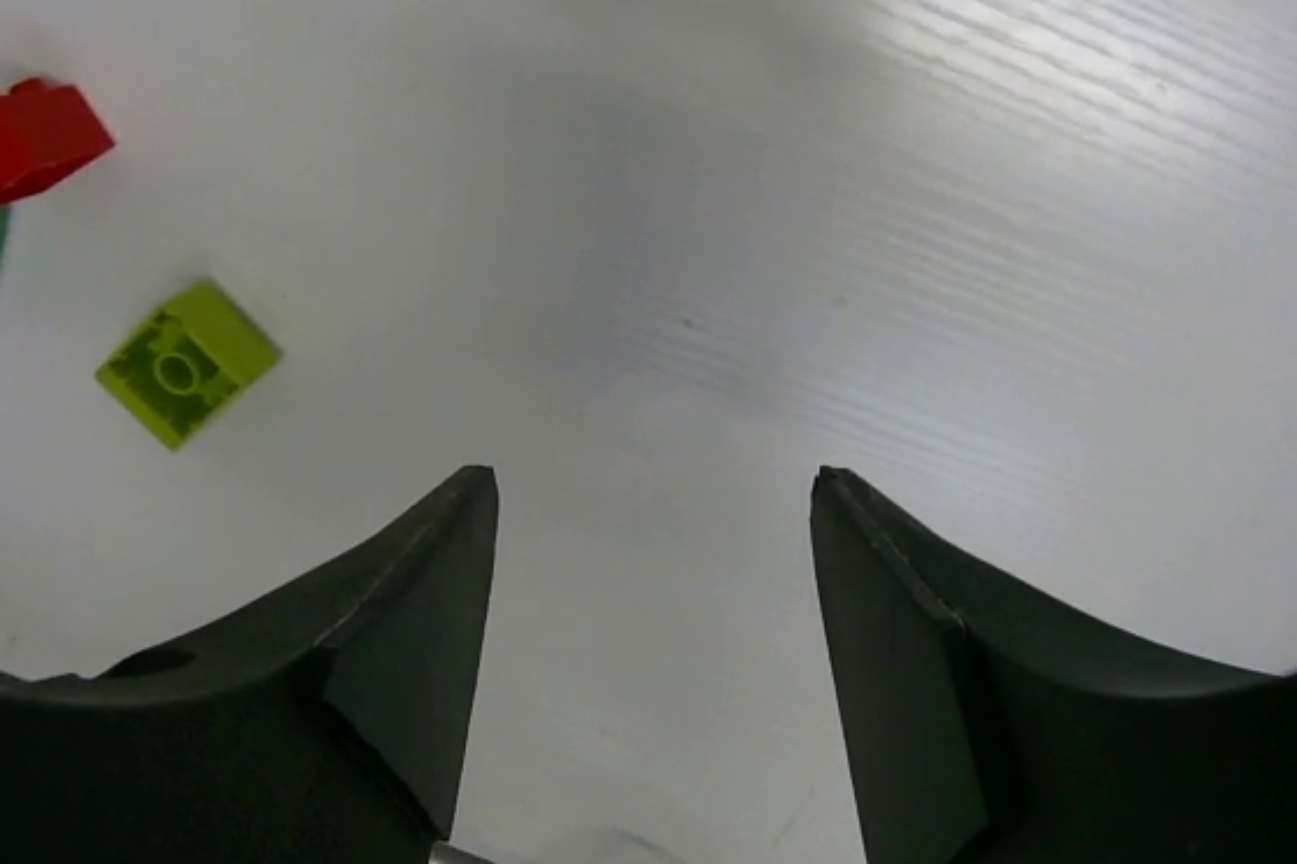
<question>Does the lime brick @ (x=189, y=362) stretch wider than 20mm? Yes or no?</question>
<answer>yes</answer>
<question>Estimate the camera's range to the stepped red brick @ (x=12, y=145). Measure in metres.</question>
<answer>0.227m</answer>
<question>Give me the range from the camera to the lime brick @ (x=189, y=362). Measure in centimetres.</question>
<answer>25.4cm</answer>
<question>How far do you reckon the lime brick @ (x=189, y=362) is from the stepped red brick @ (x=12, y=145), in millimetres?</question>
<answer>68mm</answer>
